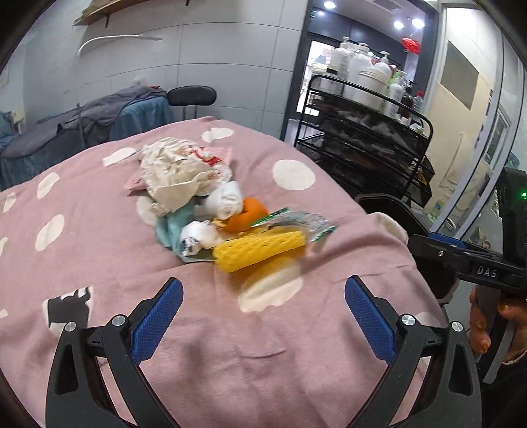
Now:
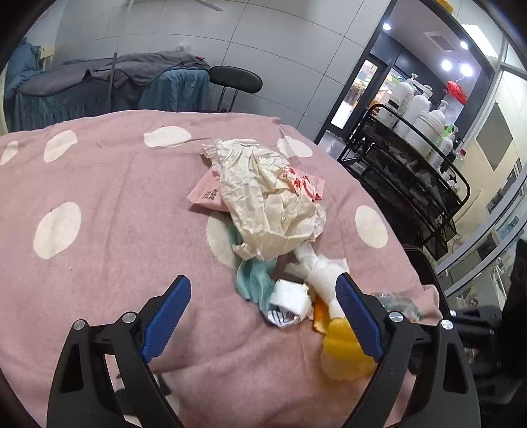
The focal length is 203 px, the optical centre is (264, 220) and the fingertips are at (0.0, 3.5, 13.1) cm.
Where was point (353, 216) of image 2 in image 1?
[270, 170]
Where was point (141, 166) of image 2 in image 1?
[99, 180]
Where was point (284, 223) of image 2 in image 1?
[178, 180]
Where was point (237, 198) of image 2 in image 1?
[147, 174]
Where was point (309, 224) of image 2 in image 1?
[199, 177]
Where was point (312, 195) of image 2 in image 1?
[202, 157]
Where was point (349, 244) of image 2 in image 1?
[269, 193]
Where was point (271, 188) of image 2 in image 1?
[172, 162]
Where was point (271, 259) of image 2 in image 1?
[176, 210]
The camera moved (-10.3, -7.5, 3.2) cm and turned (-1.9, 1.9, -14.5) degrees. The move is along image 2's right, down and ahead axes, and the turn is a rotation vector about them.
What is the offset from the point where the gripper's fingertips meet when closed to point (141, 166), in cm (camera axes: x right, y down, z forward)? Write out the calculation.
Match in image 1: (99, 180)
Lens distortion: too large to triangulate
Depth by eye: about 19.5 cm
Right of the camera: about -14.1 cm
Down from the camera: about -6.3 cm
From the fingertips = (right, down, depth) - fingertips = (-14.1, -6.3, 19.5) - (0.0, 3.5, 13.1) = (-14.1, -9.8, 6.4) cm
Between the fingers? no
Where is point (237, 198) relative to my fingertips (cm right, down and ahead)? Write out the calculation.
Match in image 1: (147, 174)
Lens distortion: too large to triangulate
Depth by eye: about 16.7 cm
Right of the camera = (x - centre x) * depth / focal length = (237 - 264) * 16.7 / 203 = -2.2 cm
Down from the camera = (y - centre y) * depth / focal length = (198 - 220) * 16.7 / 203 = -1.8 cm
From the fingertips = (right, down, depth) - fingertips = (-2.2, -1.8, 16.7) - (0.0, 3.5, 13.1) = (-2.2, -5.3, 3.6) cm
Between the fingers? no
